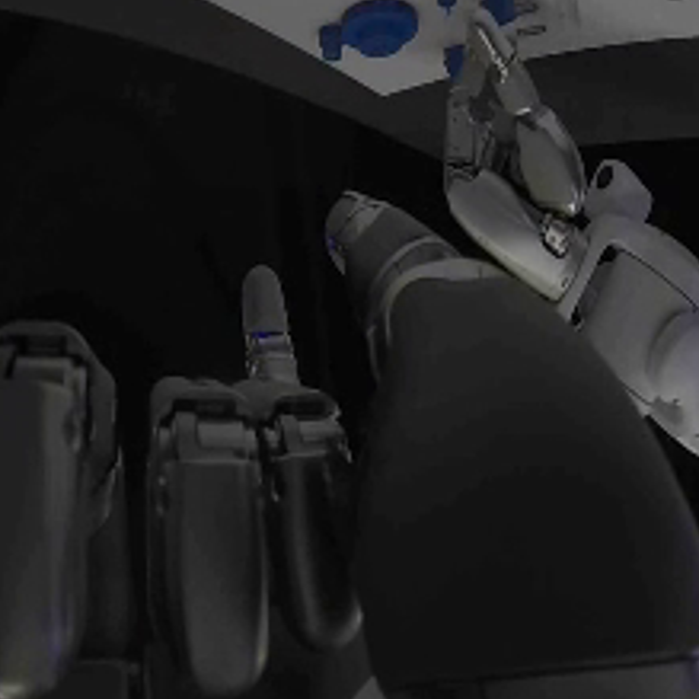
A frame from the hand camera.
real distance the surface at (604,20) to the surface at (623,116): 314 millimetres
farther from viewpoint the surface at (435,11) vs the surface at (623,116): the surface at (623,116)
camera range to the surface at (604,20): 275 millimetres
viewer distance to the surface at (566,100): 476 millimetres
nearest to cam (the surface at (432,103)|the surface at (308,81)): the surface at (308,81)
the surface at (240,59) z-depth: 357 millimetres
